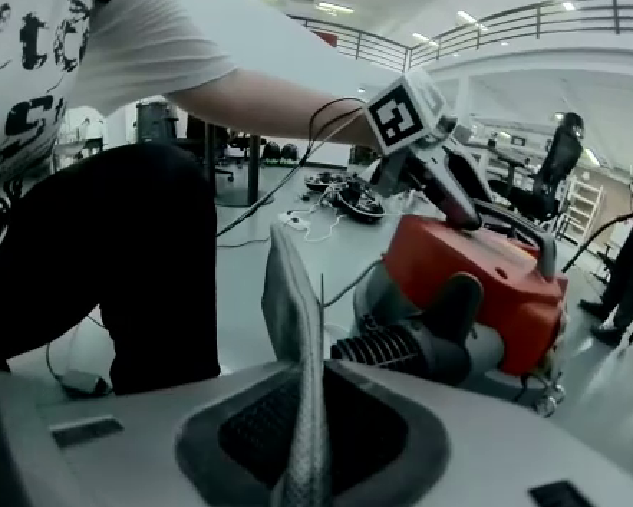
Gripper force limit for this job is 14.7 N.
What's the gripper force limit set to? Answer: 14.7 N
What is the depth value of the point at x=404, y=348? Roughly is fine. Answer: It's about 13cm away.
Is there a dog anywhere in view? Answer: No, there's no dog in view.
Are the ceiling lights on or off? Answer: The ceiling lights are on.
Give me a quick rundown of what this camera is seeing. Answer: A person in a white printed T-shirt and black trousers is reaching across a bright indoor workspace, near a handheld device with a black-and-white marker cube on it. A red and grey machine that looks like a vacuum cleaner is on the right, with cables on the floor behind. A railing runs along an upper level and there's a black office chair in the background.
